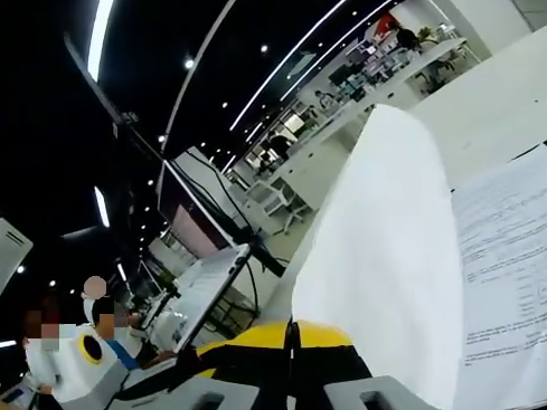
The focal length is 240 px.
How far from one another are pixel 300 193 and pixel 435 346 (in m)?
2.765

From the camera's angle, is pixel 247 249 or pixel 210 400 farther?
pixel 247 249

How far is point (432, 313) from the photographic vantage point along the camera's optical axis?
146mm

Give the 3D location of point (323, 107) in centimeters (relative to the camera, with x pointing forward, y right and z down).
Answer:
(558.5, 124.8, -250.5)

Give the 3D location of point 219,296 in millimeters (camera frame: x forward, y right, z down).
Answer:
(412, -103, 170)

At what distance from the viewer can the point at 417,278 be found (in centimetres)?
16.1

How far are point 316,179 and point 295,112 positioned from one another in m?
3.670

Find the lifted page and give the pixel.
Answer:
(390,250)

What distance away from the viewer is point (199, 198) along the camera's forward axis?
1.494 feet

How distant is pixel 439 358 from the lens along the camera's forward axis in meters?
0.123

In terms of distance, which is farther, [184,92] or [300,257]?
[184,92]

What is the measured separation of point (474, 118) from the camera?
1.156ft

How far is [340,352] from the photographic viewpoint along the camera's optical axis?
0.251 ft

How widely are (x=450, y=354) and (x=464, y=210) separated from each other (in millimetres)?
186

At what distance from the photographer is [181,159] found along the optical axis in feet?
14.815

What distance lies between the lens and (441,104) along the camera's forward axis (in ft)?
1.860

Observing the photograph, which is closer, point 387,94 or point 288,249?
point 387,94

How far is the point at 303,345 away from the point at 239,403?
44 mm
